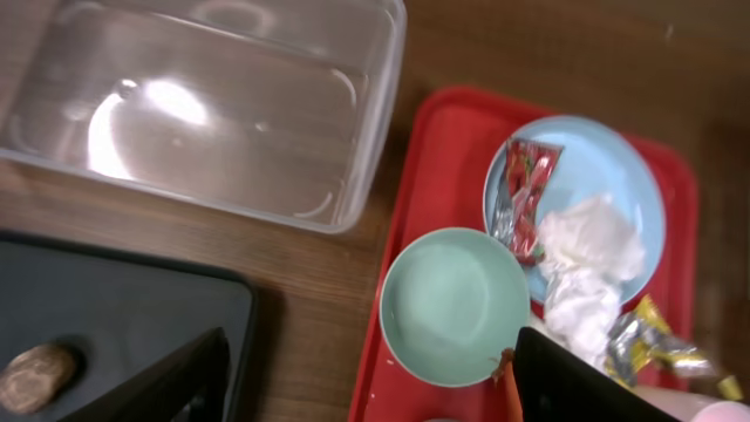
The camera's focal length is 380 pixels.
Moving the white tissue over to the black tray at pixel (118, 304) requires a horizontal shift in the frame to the left.
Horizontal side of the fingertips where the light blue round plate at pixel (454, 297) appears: right
